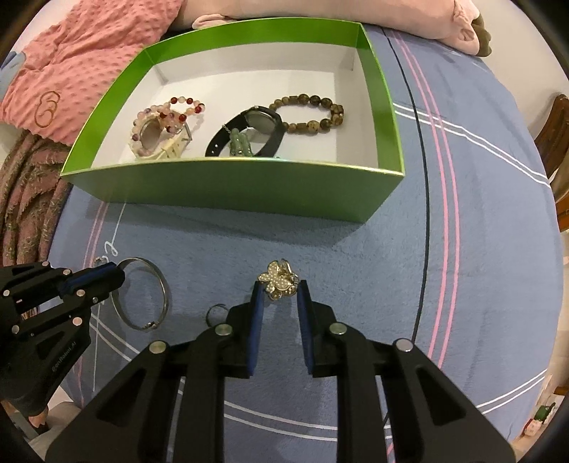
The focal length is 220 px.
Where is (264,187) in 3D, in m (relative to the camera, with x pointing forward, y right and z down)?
(0.124, -0.010, -0.026)

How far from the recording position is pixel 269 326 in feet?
0.474

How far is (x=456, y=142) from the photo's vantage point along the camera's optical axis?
0.172 metres

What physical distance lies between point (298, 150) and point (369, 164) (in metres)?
0.062

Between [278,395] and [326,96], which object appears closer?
[278,395]

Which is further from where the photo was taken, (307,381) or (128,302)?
(128,302)

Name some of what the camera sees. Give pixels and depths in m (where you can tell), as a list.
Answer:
- flower-shaped ring (278,281)
- green box (227,188): 0.131 m

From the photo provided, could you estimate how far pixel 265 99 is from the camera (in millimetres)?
199

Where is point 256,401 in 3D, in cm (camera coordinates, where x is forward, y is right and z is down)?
(12.8, -1.9, 12.8)

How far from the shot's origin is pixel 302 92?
0.650 ft

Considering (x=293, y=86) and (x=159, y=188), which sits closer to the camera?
(x=159, y=188)

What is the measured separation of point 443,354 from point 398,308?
6.7 cm

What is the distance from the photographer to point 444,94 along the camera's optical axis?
0.633ft

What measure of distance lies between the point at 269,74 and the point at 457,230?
0.261 meters

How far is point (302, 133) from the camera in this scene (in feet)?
0.598

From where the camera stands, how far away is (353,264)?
15.1 centimetres

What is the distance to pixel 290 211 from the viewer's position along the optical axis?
0.156m

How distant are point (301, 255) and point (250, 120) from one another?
122mm
